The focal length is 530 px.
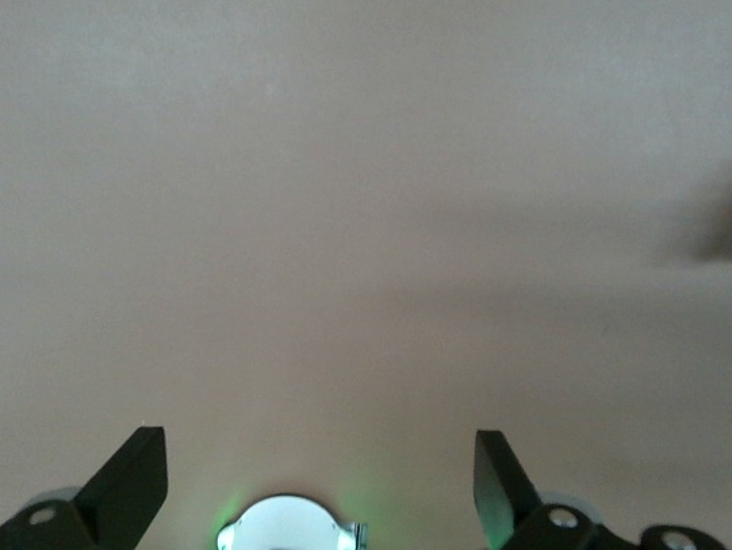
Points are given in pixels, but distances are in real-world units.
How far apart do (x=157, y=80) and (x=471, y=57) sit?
32.0cm

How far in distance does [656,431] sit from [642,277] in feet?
0.670

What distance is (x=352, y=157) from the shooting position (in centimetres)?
55.2

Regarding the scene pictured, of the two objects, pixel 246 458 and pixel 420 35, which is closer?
pixel 420 35

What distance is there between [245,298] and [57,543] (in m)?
0.502

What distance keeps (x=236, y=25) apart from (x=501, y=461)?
50.8 cm

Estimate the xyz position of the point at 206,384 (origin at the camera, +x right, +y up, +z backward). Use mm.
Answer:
(-191, -130, -623)

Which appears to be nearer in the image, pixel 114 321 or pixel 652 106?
pixel 652 106

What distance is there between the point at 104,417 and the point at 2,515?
0.209 m

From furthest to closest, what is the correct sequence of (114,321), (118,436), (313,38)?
(118,436) > (114,321) > (313,38)

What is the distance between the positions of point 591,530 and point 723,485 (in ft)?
2.415

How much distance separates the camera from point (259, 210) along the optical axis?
56.5 centimetres

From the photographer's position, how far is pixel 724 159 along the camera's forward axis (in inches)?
22.05

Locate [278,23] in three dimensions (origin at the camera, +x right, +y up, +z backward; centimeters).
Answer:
(-8.8, 25.0, -51.2)

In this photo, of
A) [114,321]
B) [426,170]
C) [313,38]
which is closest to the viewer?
[313,38]

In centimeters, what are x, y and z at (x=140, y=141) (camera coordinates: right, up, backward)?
(-23.8, 14.0, -54.2)

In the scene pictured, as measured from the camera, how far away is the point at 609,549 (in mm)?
105

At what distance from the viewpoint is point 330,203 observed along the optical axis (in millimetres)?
565

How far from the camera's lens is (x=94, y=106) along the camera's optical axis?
0.530 meters

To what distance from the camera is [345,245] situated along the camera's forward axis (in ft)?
1.899

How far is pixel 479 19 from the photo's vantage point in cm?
51.5

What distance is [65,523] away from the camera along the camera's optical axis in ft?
0.346

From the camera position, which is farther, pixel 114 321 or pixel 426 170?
pixel 114 321
